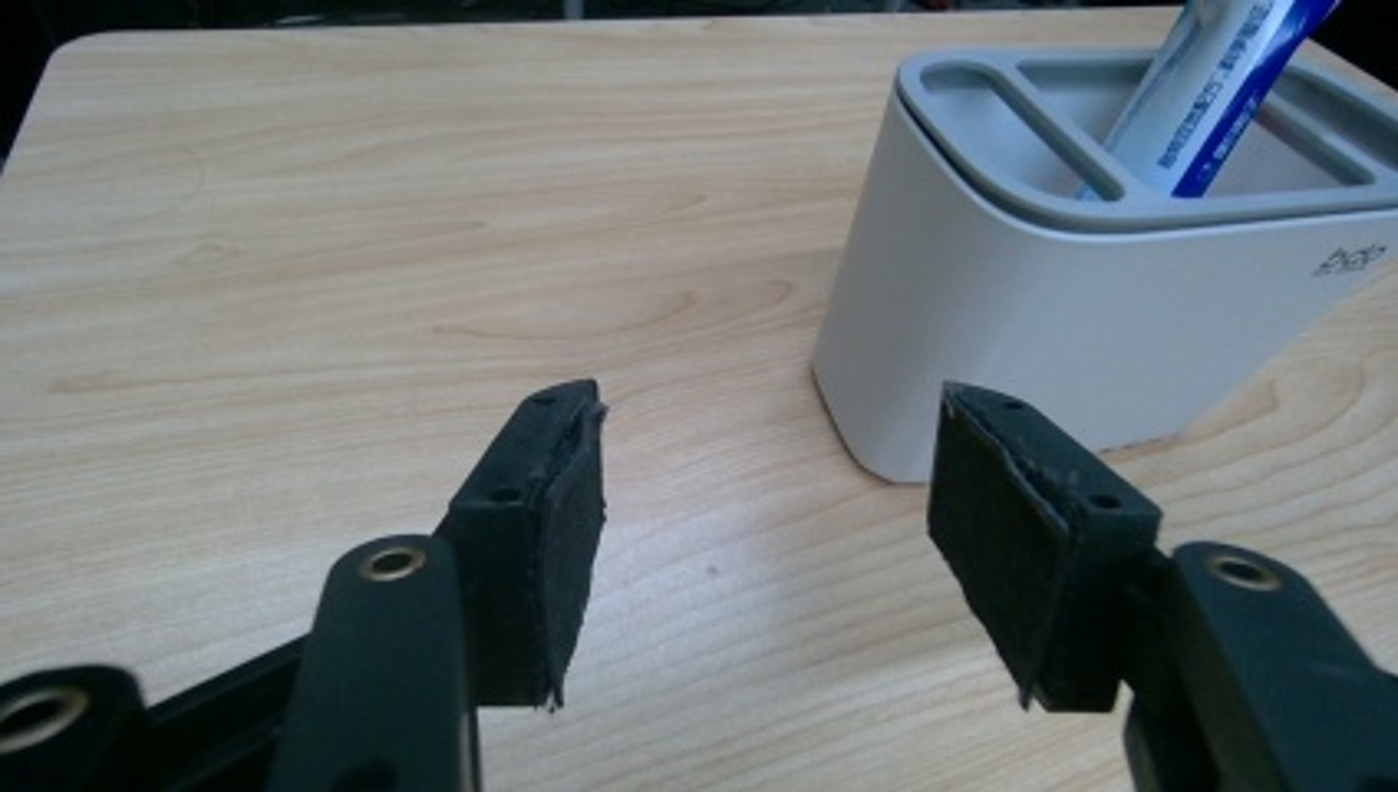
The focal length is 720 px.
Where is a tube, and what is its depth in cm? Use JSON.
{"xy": [1218, 87], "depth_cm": 17.9}
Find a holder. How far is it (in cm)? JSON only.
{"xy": [1099, 282], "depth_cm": 16.7}
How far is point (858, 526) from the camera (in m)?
0.231
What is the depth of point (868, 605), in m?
0.214
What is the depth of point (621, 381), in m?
0.256
